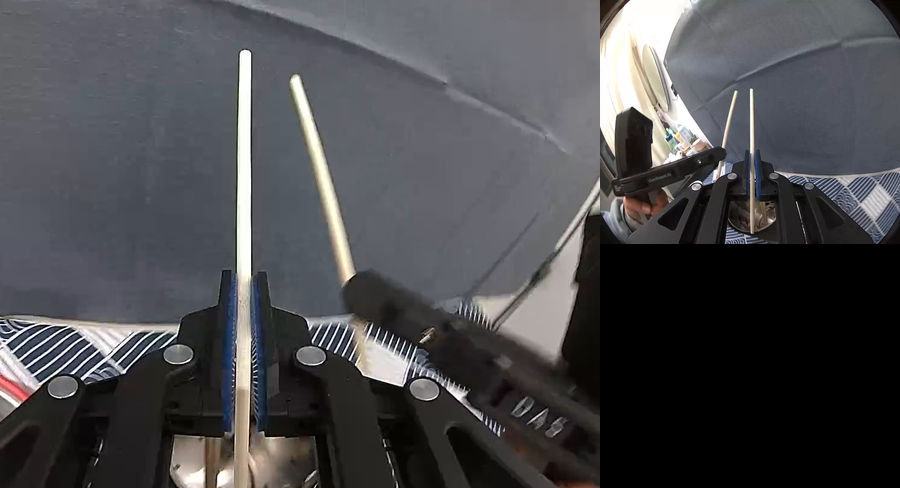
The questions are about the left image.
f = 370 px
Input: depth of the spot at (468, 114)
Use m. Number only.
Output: 0.289
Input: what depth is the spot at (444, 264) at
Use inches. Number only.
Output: 18.9
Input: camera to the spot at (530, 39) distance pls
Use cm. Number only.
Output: 25.5
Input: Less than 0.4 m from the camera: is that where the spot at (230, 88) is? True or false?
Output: true
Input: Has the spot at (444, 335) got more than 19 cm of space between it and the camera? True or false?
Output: false
